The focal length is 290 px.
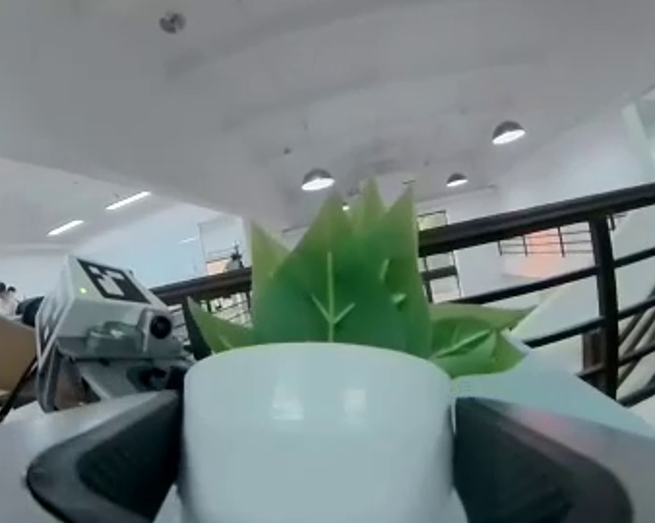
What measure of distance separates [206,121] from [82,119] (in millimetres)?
2157

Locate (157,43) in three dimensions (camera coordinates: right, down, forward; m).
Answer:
(-1.787, -2.331, 2.401)

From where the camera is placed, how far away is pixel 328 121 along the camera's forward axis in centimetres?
470.8

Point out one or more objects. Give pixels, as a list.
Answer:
- white pot (314, 409)

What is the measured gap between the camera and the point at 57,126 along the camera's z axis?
168.5 cm

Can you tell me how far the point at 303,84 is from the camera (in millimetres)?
3717

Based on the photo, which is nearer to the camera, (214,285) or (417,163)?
(214,285)

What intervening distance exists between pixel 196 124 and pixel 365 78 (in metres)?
2.51

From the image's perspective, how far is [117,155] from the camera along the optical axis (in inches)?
93.89

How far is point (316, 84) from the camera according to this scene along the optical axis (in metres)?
3.77

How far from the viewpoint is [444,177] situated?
6.68 metres

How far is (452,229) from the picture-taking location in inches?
32.01

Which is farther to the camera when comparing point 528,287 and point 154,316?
point 528,287

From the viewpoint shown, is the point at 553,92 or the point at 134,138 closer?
the point at 134,138

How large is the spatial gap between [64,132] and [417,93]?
4.76m

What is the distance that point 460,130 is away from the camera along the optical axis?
5530mm

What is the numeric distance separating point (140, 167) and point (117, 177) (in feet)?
1.09

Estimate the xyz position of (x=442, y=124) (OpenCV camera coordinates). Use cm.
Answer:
(229.2, -269.2, 528.8)
